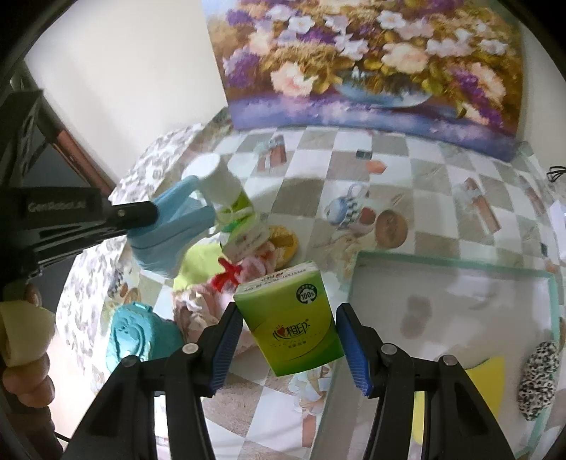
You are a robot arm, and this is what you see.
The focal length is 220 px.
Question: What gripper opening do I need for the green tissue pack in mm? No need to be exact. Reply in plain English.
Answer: 44 millimetres

